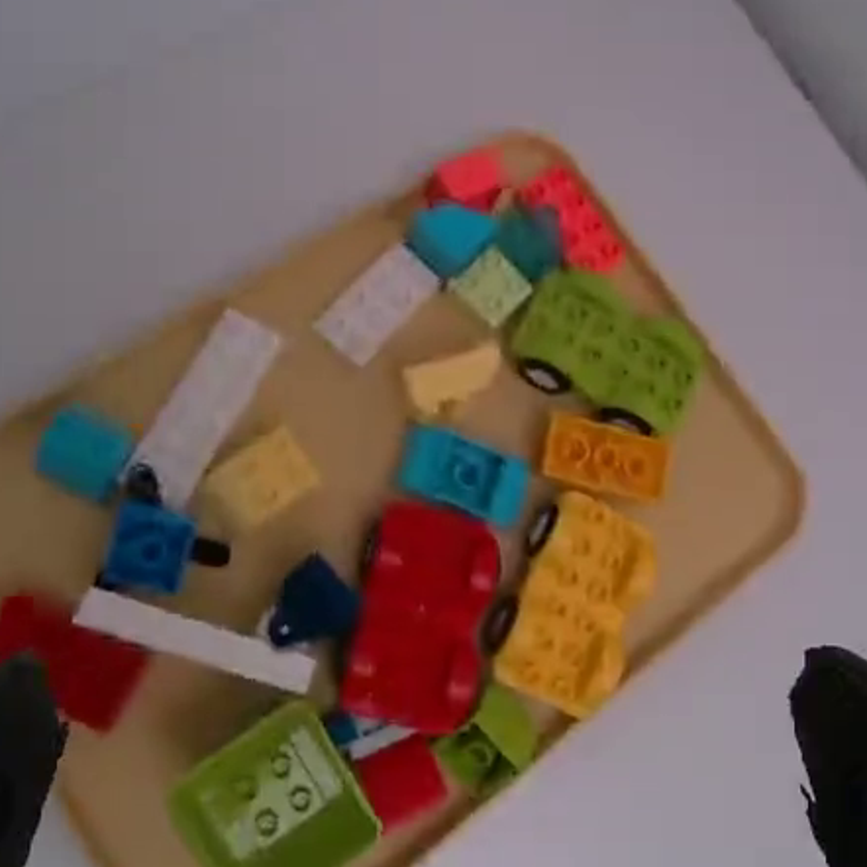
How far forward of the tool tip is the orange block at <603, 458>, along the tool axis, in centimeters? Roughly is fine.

Looks like 26 centimeters.

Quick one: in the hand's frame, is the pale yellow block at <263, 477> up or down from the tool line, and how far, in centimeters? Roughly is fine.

It's 11 centimeters down in the gripper's frame.

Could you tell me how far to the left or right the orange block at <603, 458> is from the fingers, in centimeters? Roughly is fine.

Something like 9 centimeters to the right.

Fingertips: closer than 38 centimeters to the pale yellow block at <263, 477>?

Yes.

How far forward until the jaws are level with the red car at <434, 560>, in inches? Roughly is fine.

Still 8 inches.

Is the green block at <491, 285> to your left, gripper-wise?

No.

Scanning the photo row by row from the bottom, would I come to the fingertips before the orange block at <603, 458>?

Yes.

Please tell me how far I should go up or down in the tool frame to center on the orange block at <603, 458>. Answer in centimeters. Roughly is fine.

It's 12 centimeters down.

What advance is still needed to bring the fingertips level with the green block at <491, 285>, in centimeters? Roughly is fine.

I'd say 31 centimeters.

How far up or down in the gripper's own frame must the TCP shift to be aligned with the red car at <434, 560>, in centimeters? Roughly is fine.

Go 14 centimeters down.

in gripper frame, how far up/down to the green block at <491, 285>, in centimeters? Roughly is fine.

Move the gripper 4 centimeters down.

